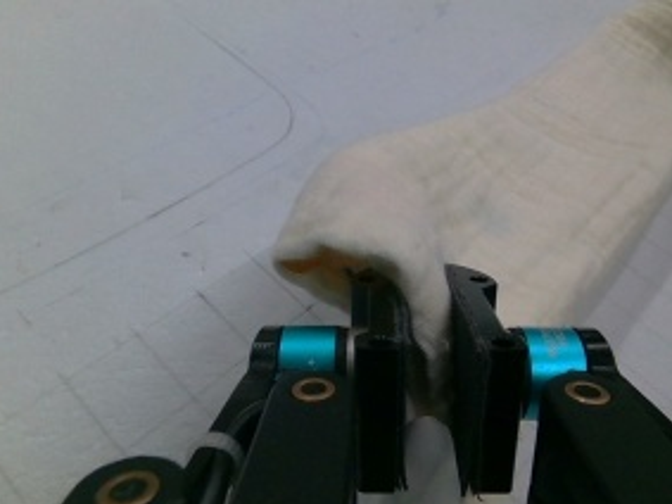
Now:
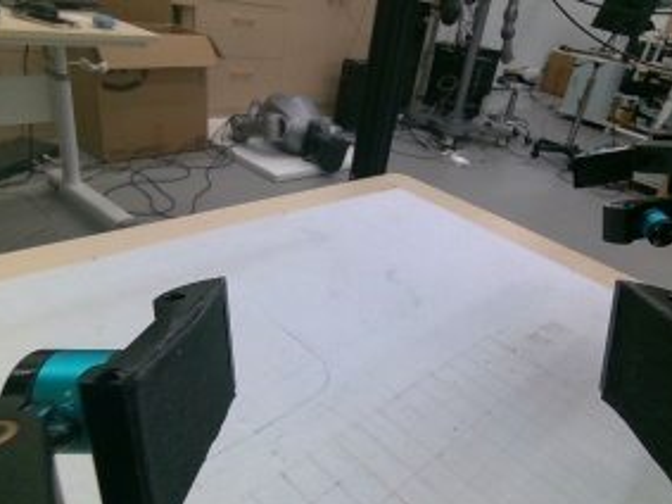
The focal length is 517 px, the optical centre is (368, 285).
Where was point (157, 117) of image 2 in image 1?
out of view
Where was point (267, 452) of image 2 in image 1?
[172, 254]
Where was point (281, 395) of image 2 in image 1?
[204, 152]
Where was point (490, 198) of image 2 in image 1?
out of view
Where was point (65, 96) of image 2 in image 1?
out of view
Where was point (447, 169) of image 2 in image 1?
out of view
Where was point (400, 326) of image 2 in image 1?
[414, 43]
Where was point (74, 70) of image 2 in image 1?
out of view
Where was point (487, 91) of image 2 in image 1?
out of view
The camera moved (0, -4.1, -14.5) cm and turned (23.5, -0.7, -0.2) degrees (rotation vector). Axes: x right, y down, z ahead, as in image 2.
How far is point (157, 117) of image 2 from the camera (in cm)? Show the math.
Match in image 1: out of view, so can't triangulate
Depth ≈ 229.9 cm
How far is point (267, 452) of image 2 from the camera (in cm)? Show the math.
Match in image 1: (172, 254)
Lens distortion: small
With the camera's turn undone = (172, 254) rotated by (-23.5, 0.7, 0.2) degrees = (167, 473)
Parallax in x = 167 − 267 = -100 px
Pixels from centre = 167 − 368 = -201 px
Depth = (focal length × move right − pixels from centre × move ahead) ÷ parallax = (517 × 0 − (-201) × (-14.5)) ÷ (-100) = (0 − 2914.5) ÷ (-100) = -2914.5 ÷ (-100) = 29.1 cm
